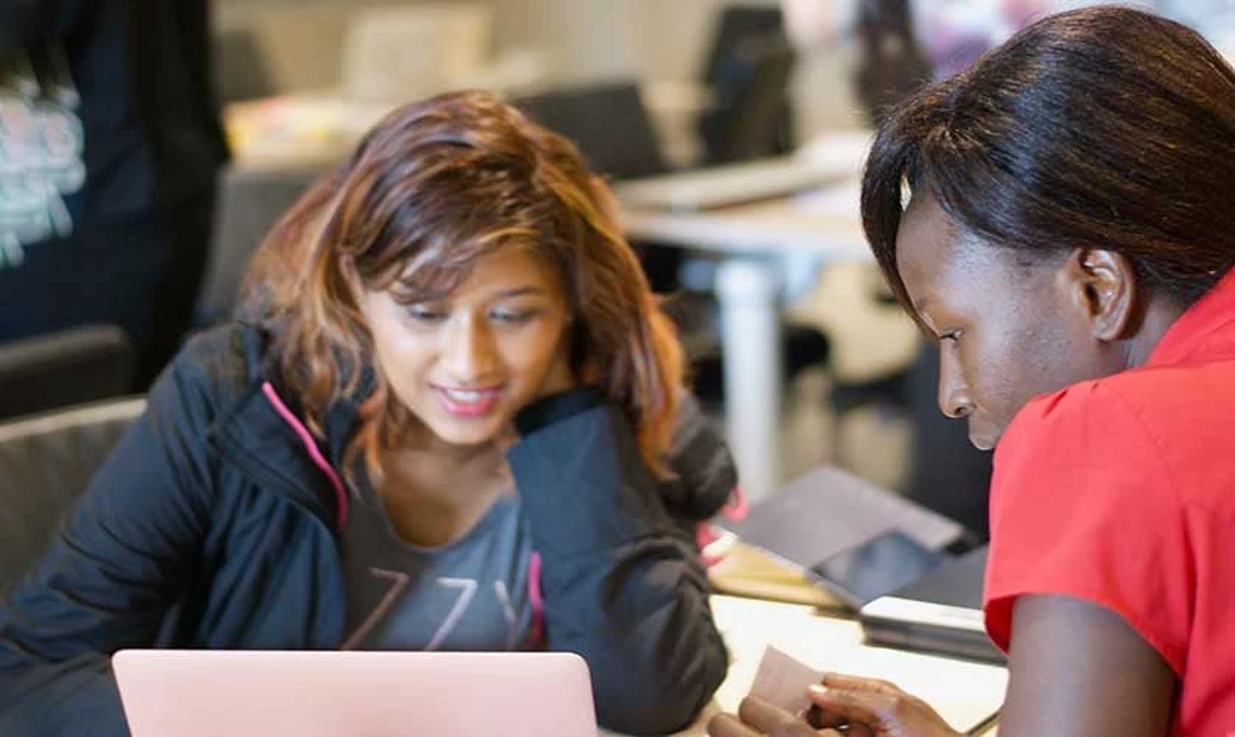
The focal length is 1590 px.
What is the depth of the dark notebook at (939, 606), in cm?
139.6
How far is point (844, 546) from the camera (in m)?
1.619
